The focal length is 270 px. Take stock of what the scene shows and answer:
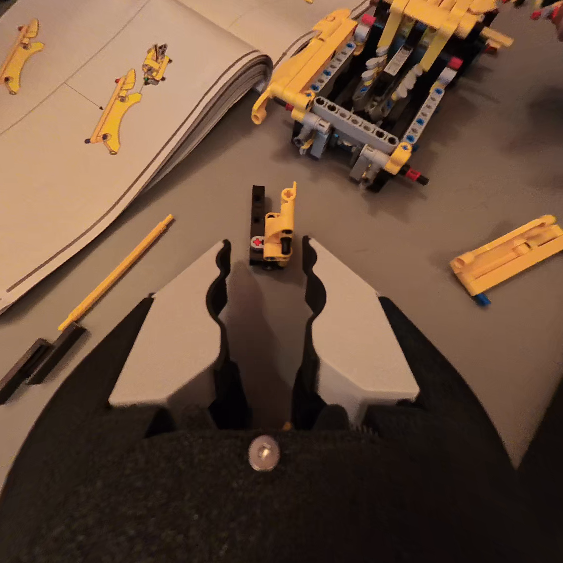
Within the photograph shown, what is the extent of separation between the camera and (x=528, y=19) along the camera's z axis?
0.274 meters

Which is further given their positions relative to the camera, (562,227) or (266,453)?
(562,227)

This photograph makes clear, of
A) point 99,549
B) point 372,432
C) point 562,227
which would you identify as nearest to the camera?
point 99,549

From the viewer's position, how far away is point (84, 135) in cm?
17.0

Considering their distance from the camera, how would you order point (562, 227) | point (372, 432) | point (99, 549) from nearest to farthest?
1. point (99, 549)
2. point (372, 432)
3. point (562, 227)

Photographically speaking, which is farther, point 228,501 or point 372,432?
point 372,432

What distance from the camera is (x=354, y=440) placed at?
5.4 cm

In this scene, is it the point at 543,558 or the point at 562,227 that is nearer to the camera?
the point at 543,558

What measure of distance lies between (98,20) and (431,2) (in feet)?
0.772

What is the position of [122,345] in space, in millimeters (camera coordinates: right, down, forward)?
(-45, 18, 75)

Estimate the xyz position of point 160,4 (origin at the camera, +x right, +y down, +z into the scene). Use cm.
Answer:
(-9.3, -21.2, 18.9)

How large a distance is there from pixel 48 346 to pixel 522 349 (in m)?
0.263

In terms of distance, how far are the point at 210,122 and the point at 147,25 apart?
9.3 cm

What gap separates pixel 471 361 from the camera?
162mm

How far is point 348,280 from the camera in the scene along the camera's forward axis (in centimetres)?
10.3

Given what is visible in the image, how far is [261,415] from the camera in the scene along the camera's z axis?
0.466 ft

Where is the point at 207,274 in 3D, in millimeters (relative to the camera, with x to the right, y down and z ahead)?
(-29, -3, 102)

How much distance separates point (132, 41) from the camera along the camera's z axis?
18.3 centimetres

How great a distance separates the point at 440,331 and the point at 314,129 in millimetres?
143

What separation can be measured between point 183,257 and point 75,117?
0.128 meters

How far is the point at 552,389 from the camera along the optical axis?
162 millimetres

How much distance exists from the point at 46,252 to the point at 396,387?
187mm

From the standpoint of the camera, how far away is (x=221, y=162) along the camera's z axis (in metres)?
0.185
